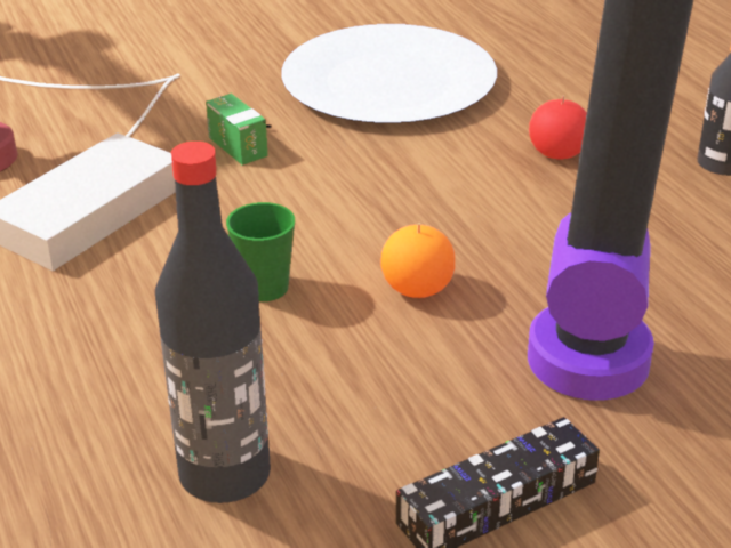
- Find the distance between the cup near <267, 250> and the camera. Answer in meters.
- Around 1.17m.
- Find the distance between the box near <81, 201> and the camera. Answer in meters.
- Around 1.29m.
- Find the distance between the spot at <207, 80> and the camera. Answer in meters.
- Around 1.60m.
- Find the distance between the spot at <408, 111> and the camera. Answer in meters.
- Around 1.50m.
